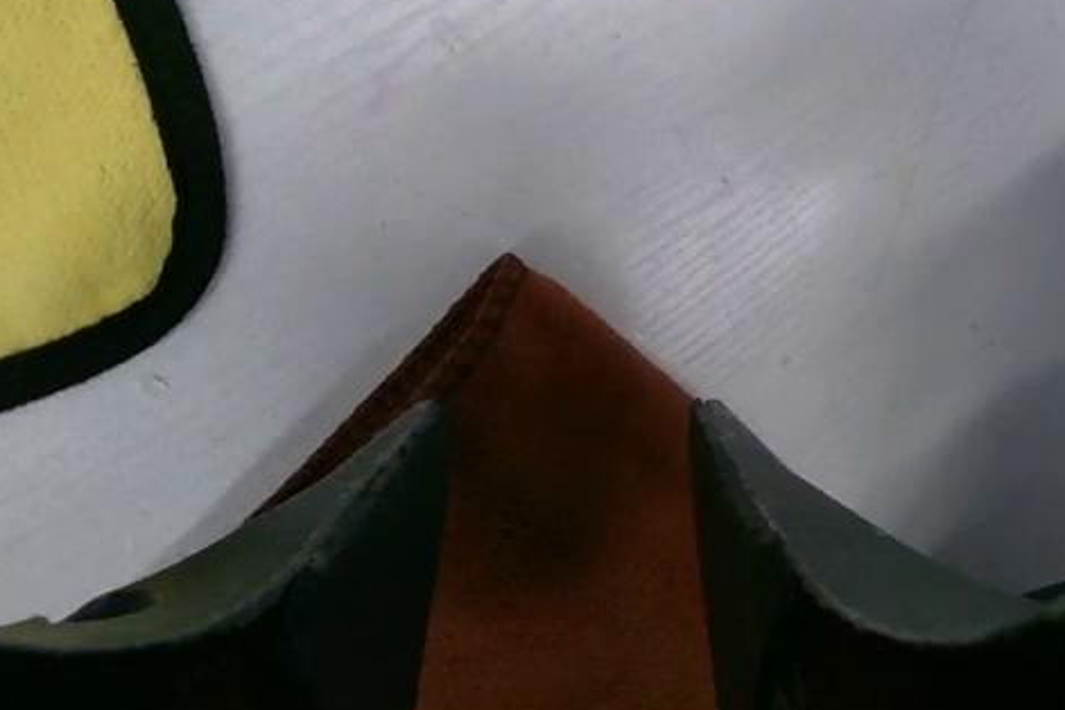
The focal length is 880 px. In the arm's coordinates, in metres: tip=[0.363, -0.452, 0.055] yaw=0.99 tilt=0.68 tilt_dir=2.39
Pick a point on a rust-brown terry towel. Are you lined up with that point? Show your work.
Rust-brown terry towel: pixel (568, 661)
Where the gripper would land if lowered straight down: (559, 366)
Gap right in the picture ≈ 0.002 m
Gap up in the picture ≈ -0.065 m
Picture right, in the arm's axes = (cos(yaw), sin(yaw)) = (cos(0.99), sin(0.99)) = (0.549, 0.836)
Picture up, in the arm's axes = (-sin(yaw), cos(yaw)) = (-0.836, 0.549)
Move = gap right · picture right + gap up · picture up = 0.002 · (0.549, 0.836) + (-0.065) · (-0.836, 0.549) = (0.055, -0.034) m
New position = tip + move = (0.363, -0.452) + (0.055, -0.034) = (0.418, -0.486) m
Distance to move = √(0.055² + (-0.034)²) = 0.065 m
Lined up (within 0.02 m)? 0.065 ≥ 0.02, so no
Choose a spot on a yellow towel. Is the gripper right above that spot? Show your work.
Yellow towel: pixel (30, 200)
Where the gripper would land if lowered straight down: (559, 366)
Gap right in the picture ≈ -0.097 m
Gap up in the picture ≈ 0.033 m
Picture right, in the arm's axes = (cos(yaw), sin(yaw)) = (cos(0.99), sin(0.99)) = (0.549, 0.836)
Picture up, in the arm's axes = (-sin(yaw), cos(yaw)) = (-0.836, 0.549)
Move = gap right · picture right + gap up · picture up = -0.097 · (0.549, 0.836) + 0.033 · (-0.836, 0.549) = (-0.081, -0.063) m
New position = tip + move = (0.363, -0.452) + (-0.081, -0.063) = (0.282, -0.515) m
Distance to move = √((-0.081)² + (-0.063)²) = 0.103 m
Lined up (within 0.02 m)? 0.103 ≥ 0.02, so no
